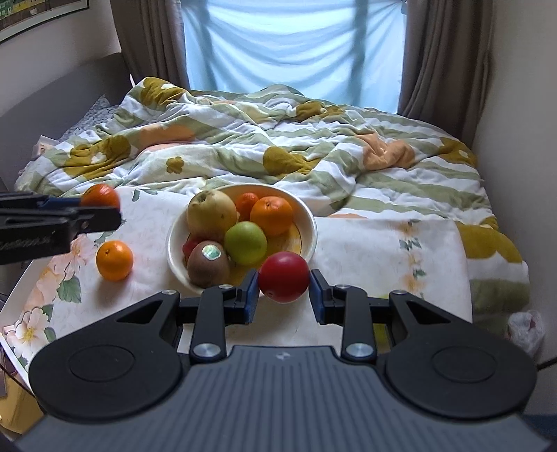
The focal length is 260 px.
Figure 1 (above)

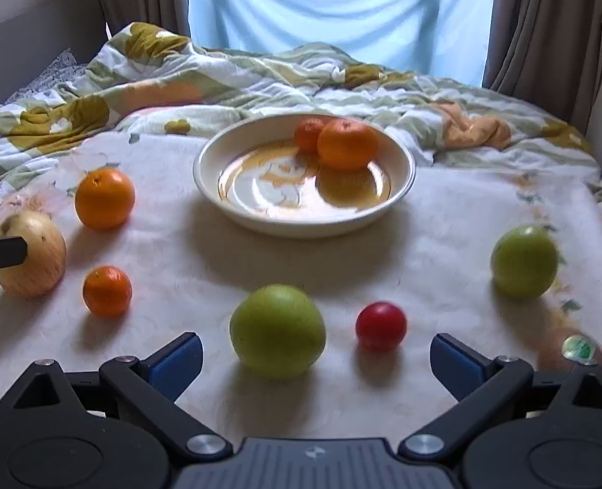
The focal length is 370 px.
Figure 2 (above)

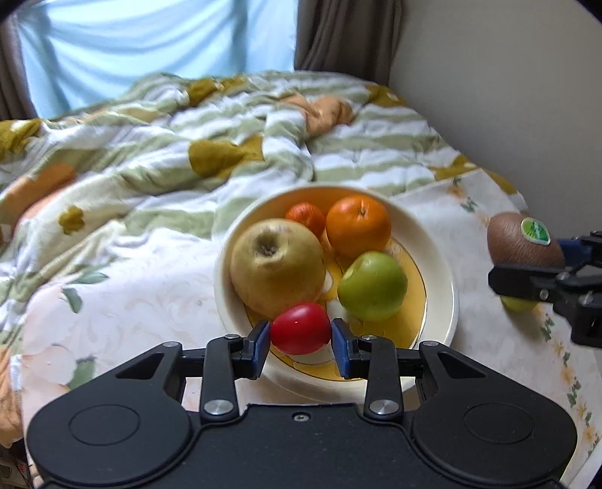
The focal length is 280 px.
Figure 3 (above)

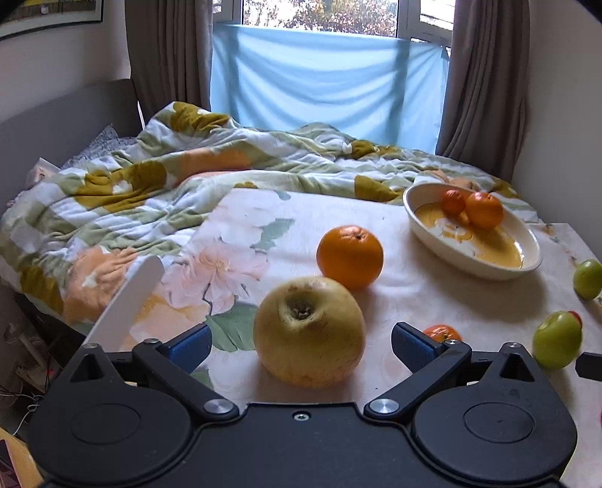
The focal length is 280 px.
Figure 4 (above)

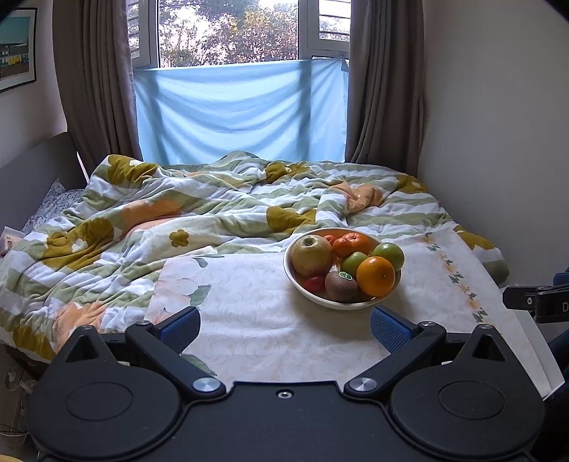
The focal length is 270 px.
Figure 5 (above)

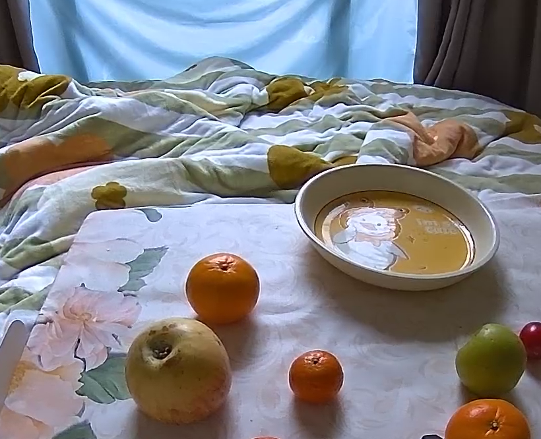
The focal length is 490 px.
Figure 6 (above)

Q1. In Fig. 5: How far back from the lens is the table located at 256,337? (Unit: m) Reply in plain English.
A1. 0.354 m or so.

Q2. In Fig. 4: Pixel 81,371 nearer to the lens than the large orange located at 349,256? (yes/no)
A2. Yes.

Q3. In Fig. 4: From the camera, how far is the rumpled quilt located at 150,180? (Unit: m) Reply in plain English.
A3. Close to 0.783 m.

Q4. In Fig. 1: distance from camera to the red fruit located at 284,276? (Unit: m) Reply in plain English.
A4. 0.127 m, roughly.

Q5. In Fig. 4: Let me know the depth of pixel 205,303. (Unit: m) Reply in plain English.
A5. 0.222 m.

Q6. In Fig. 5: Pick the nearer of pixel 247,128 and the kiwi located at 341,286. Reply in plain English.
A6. That would be the kiwi located at 341,286.

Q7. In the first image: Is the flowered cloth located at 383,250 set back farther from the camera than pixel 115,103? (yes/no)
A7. No.

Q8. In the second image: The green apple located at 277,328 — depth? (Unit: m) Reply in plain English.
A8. Around 0.184 m.

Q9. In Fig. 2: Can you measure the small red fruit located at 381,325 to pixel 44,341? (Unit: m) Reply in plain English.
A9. Best guess: 0.236 m.

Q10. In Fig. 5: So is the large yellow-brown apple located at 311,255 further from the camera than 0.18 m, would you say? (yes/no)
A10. Yes.

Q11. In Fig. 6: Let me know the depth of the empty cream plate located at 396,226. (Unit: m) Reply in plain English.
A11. Depth: 0.489 m.

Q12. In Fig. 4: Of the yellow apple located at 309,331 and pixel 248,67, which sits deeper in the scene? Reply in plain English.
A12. Farther: pixel 248,67

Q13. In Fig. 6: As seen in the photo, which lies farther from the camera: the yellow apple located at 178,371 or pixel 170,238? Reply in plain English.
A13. Pixel 170,238 is the farther one.

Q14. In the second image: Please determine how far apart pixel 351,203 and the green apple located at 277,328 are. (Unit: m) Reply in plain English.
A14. The distance is about 0.165 m.

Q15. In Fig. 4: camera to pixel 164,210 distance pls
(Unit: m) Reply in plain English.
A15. Roughly 0.702 m from the viewpoint.

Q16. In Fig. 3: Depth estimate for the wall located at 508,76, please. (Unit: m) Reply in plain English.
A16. It's roughly 0.538 m from the lens.

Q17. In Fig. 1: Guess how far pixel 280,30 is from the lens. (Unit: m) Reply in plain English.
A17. About 1.189 m.

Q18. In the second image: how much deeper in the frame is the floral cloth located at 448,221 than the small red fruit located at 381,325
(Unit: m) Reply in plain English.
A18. By about 0.102 m.

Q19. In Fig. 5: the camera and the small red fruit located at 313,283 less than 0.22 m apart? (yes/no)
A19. No.

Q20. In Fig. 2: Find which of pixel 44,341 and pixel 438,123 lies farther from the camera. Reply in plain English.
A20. My answer is pixel 438,123.

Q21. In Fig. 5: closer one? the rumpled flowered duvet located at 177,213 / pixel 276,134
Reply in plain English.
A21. The rumpled flowered duvet located at 177,213, by the look of it.

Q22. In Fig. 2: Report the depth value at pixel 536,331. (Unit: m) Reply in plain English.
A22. The camera is 0.222 m from pixel 536,331.

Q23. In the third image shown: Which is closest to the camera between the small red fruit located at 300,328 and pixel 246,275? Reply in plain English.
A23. Closer: the small red fruit located at 300,328

